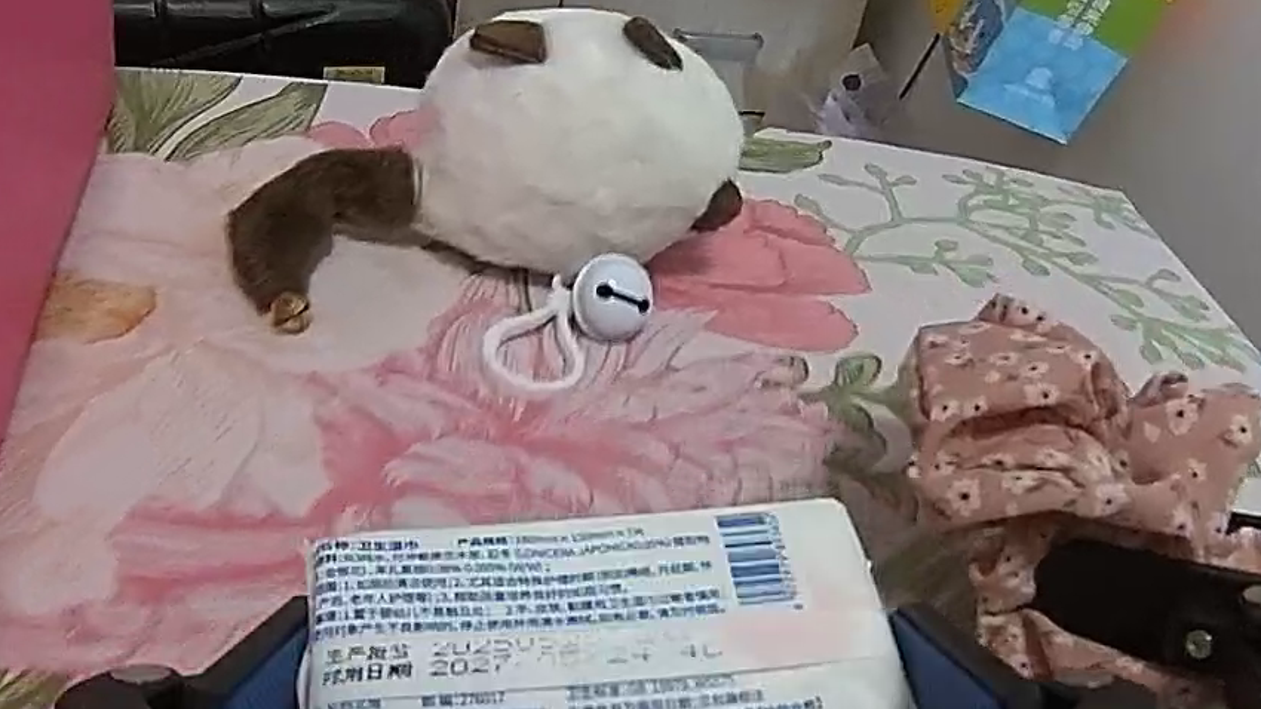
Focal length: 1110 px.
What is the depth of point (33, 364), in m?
0.23
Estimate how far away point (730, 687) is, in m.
0.13
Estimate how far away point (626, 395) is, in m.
0.26
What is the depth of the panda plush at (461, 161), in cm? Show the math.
True span ≈ 12.4 cm
Endpoints: (238, 206), (734, 108)
Span in the image = √((734 - 238)² + (206 - 108)²) = 506 px
Depth = focal length × true span / span in the image = 1110 × 12.4 / 506 = 27.2 cm
